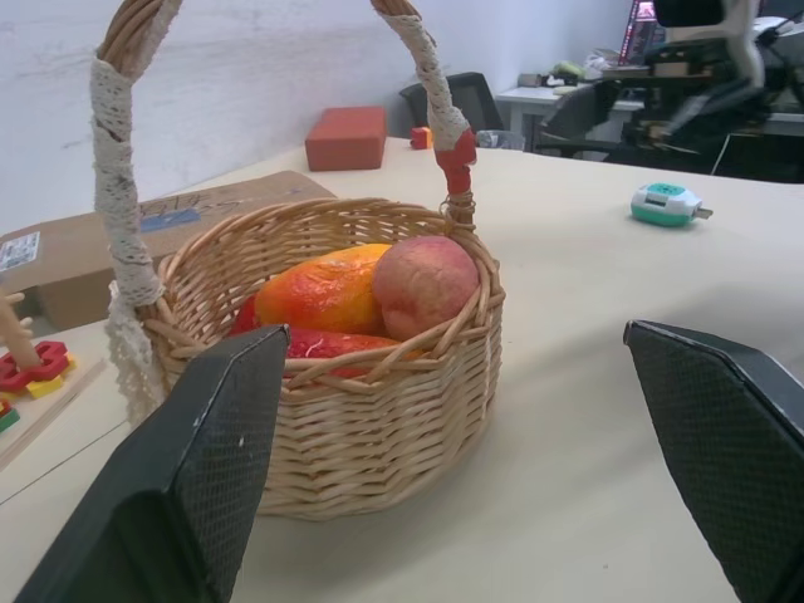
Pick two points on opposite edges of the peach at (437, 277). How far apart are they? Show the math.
Real size ≈ 5.6 cm
Edge pixels: (377, 300), (474, 264)
Apparent size = √((474 - 377)² + (300 - 264)²) = 103 px
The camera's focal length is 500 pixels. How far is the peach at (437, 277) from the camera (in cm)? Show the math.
Distance from the camera = focal length · real size / apparent size = 500 · 5.6 / 103 = 27.2 cm
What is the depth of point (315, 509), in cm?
24.1
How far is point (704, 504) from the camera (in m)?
0.08
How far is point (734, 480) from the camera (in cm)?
6.9
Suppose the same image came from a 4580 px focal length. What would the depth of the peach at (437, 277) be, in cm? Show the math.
Distance from the camera = focal length · real size / apparent size = 4580 · 5.6 / 103 = 249.0 cm
